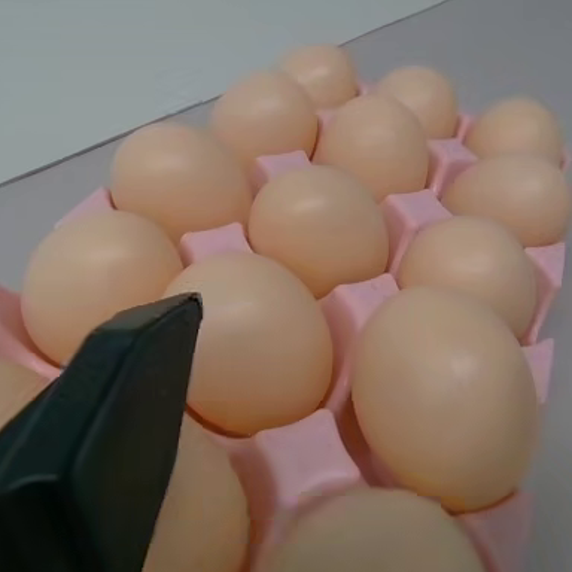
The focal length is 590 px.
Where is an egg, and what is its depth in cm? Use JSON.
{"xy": [377, 553], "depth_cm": 9.8}
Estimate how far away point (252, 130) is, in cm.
19.6
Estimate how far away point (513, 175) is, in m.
0.185
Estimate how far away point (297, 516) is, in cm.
11.3
